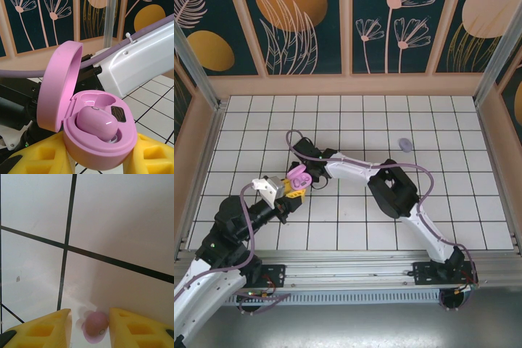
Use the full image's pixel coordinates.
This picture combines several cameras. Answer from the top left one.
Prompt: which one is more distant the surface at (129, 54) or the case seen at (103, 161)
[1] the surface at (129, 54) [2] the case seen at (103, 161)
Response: [1] the surface at (129, 54)

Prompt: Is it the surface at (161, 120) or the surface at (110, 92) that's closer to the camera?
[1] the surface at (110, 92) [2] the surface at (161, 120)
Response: [1] the surface at (110, 92)

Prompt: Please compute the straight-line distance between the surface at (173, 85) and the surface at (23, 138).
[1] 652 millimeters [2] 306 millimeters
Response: [1] 652 millimeters

